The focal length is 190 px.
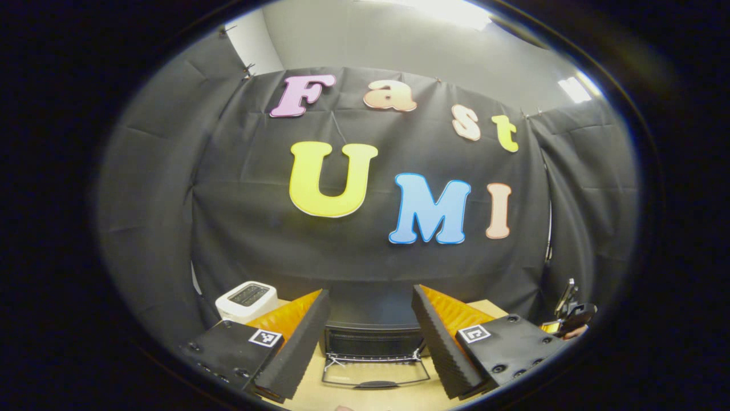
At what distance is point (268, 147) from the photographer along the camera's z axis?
0.686 metres

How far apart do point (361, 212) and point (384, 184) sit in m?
0.157

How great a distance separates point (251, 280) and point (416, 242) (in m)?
0.785

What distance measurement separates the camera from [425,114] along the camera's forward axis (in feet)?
2.466

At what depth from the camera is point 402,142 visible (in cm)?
74.5

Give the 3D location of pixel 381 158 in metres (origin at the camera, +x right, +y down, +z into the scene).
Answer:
(0.067, -0.241, 0.737)

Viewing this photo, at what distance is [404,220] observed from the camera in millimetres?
731

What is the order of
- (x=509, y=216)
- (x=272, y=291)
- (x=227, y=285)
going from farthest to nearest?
(x=509, y=216) > (x=227, y=285) > (x=272, y=291)

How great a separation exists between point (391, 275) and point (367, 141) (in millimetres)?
658

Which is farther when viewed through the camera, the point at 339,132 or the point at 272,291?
the point at 339,132

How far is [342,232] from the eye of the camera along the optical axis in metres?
0.706

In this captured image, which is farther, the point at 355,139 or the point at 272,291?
the point at 355,139

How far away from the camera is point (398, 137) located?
74.4 centimetres

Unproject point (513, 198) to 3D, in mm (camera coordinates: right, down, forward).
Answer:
(835, -72, 780)

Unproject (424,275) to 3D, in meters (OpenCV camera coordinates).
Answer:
(0.258, 0.331, 0.725)

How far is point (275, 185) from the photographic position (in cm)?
68.0

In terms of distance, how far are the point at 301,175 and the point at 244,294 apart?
0.549 m

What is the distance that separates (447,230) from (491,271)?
1.320ft

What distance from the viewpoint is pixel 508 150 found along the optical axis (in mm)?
797

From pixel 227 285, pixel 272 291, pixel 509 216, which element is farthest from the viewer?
pixel 509 216

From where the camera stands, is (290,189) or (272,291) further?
(290,189)

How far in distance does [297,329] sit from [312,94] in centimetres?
101.4

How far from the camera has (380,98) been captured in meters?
0.746
